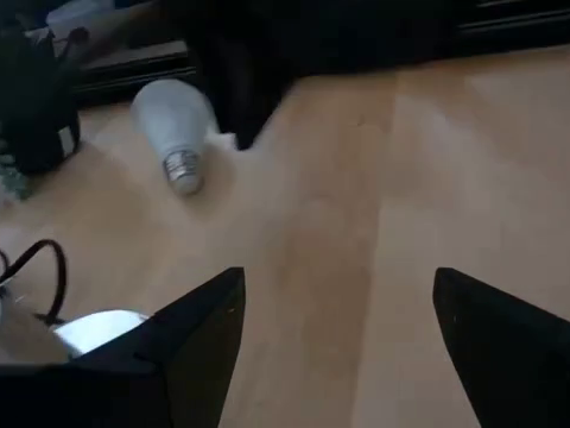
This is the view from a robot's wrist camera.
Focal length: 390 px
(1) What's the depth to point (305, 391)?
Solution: About 16.0 centimetres from the camera.
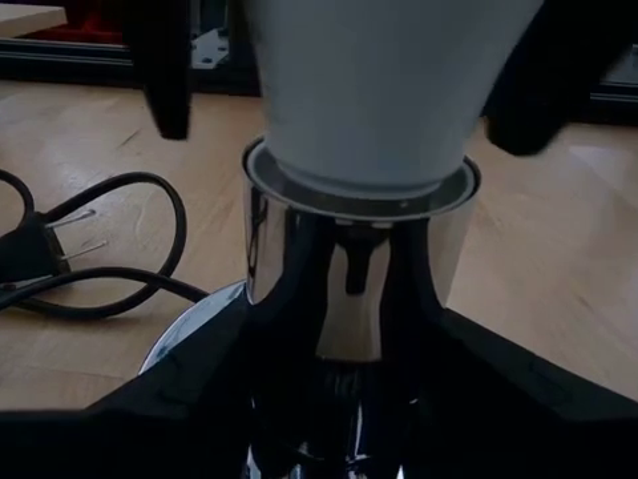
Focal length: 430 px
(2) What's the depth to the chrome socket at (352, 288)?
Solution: About 6.9 centimetres from the camera.
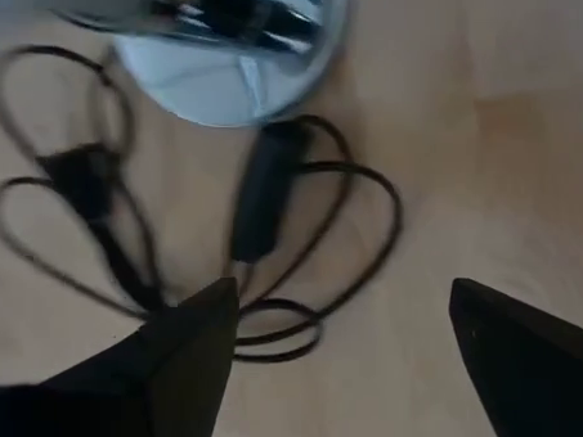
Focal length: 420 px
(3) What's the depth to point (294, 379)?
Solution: About 22.6 centimetres from the camera.
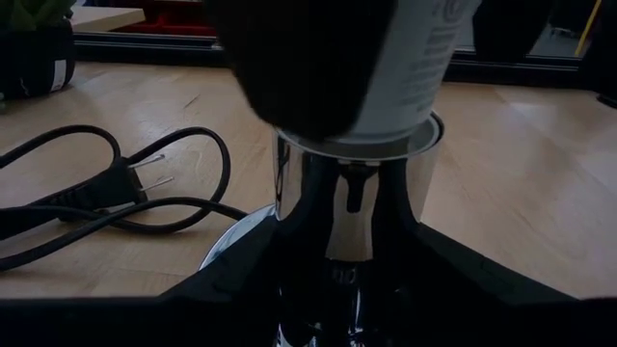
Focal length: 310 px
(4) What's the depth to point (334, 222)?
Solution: About 7.3 centimetres from the camera.
